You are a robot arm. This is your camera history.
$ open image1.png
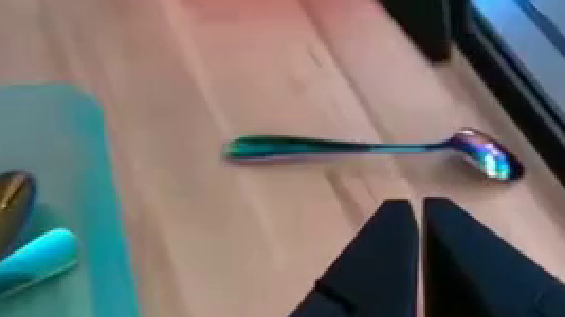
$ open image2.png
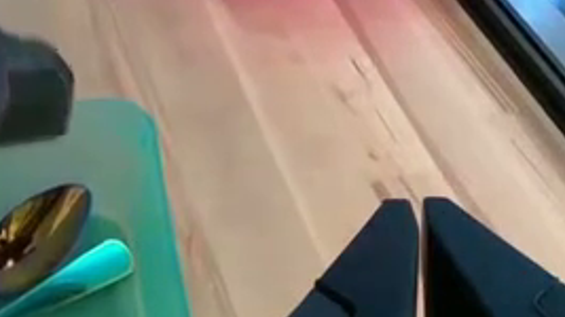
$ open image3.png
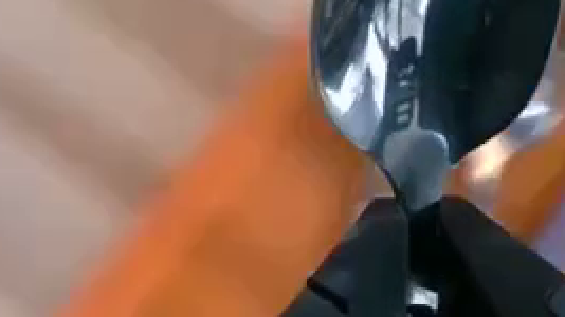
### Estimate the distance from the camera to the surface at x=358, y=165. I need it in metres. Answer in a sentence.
The range from the camera to the surface at x=358, y=165 is 0.229 m.

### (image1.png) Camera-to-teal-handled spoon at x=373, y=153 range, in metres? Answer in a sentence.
The depth of the teal-handled spoon at x=373, y=153 is 0.381 m.

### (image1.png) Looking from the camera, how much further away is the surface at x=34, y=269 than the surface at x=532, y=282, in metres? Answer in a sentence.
From the camera, the surface at x=34, y=269 is more distant than the surface at x=532, y=282 by 0.209 m.

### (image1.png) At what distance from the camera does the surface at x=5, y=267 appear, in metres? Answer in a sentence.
Looking through the camera, the surface at x=5, y=267 is about 0.277 m away.

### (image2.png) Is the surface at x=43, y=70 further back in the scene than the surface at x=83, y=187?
no

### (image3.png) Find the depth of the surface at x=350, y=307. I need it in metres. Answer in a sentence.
From the lens, the surface at x=350, y=307 is about 0.069 m away.

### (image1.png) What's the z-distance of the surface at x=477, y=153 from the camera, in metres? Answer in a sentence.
The surface at x=477, y=153 lies at roughly 0.383 m from the camera.

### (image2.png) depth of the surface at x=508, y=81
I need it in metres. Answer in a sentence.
The camera sees the surface at x=508, y=81 at a depth of 0.438 m.

